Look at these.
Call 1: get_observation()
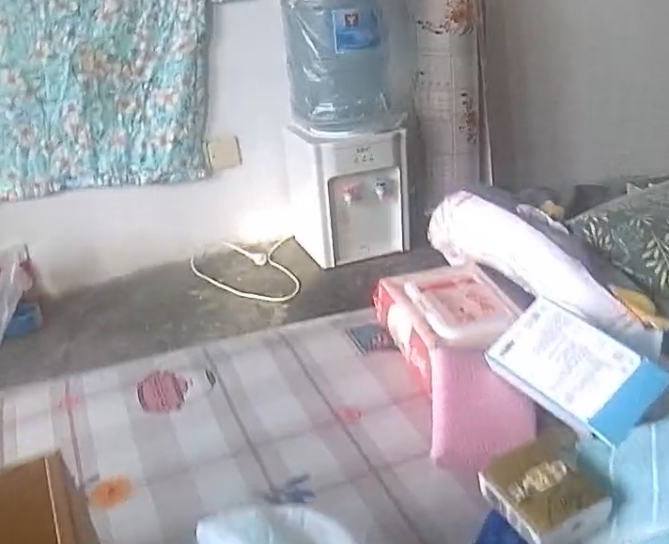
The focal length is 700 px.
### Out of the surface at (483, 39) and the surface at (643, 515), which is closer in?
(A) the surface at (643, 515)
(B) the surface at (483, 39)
(A)

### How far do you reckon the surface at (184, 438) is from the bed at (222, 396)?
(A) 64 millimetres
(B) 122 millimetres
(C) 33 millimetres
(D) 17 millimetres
(A)

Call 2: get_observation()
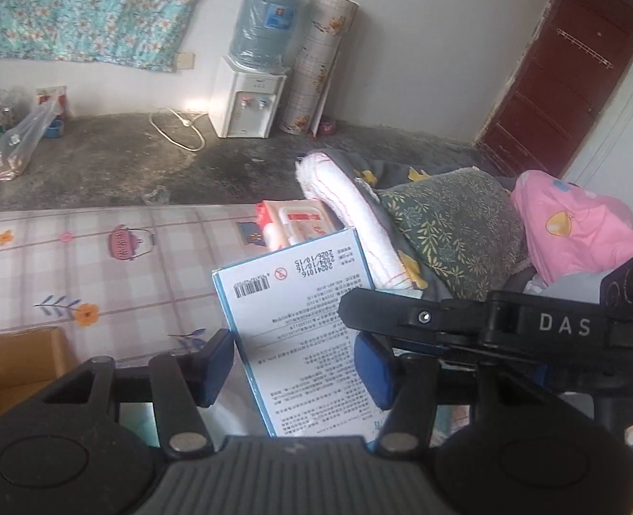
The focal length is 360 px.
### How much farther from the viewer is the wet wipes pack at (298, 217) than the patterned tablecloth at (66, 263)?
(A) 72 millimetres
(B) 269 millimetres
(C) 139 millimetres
(C)

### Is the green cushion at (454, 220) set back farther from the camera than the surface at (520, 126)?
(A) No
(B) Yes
(A)

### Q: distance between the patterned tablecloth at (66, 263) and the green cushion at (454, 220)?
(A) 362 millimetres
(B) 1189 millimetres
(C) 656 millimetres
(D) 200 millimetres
(C)

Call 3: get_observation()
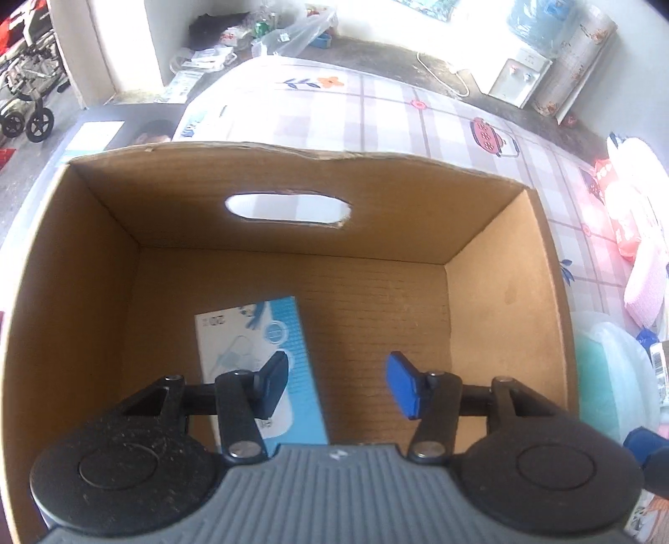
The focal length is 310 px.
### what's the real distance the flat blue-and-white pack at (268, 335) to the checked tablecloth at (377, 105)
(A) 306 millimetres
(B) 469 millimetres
(A)

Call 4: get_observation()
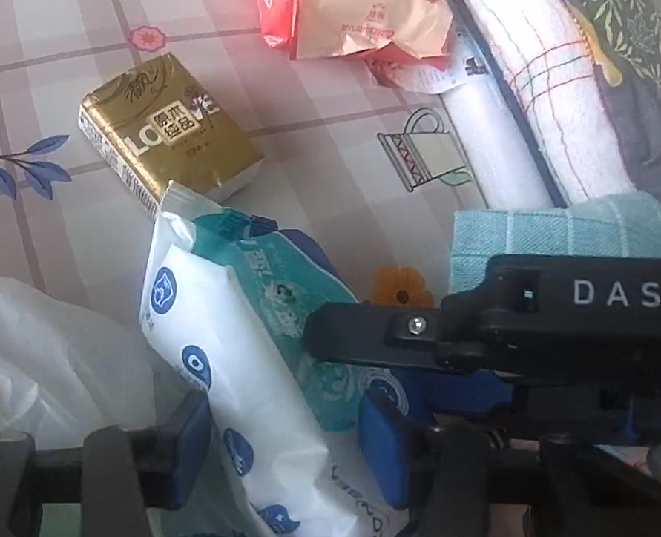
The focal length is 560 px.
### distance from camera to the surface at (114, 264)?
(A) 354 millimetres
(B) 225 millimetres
(B)

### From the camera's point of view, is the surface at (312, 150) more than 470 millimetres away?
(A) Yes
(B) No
(B)

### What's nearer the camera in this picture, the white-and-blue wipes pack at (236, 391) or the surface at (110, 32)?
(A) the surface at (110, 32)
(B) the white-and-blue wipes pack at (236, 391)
(B)

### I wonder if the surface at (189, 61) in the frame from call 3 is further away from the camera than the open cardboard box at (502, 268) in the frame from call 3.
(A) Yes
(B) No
(A)

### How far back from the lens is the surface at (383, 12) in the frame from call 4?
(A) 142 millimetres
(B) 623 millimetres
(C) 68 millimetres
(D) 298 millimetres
(D)

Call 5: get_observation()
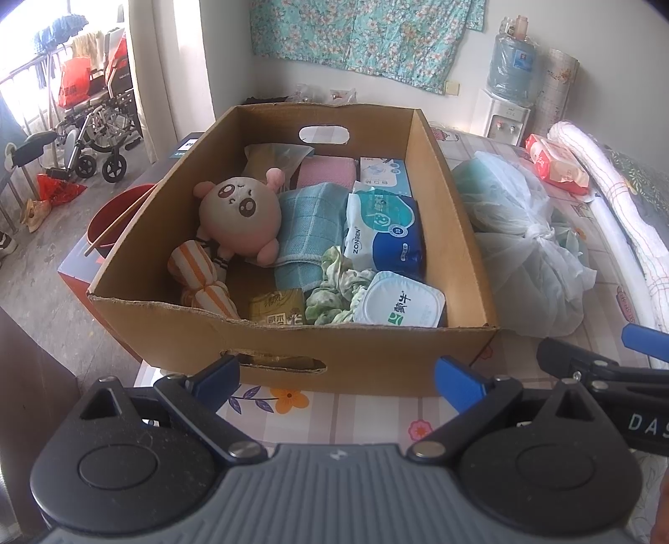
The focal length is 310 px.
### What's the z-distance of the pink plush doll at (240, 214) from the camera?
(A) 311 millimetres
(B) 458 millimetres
(A)

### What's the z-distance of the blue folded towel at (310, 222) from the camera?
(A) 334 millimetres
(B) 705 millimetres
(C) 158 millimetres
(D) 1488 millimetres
(A)

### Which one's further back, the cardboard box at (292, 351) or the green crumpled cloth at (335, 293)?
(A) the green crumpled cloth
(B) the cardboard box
(A)

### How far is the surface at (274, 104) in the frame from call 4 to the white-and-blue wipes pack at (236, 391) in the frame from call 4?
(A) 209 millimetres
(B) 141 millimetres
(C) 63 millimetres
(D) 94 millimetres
(A)

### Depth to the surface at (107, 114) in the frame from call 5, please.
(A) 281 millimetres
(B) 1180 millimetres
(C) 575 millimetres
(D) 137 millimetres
(B)

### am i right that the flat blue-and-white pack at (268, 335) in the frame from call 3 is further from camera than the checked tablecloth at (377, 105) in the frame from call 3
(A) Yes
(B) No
(B)

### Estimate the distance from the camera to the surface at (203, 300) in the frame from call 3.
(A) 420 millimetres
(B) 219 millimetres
(B)

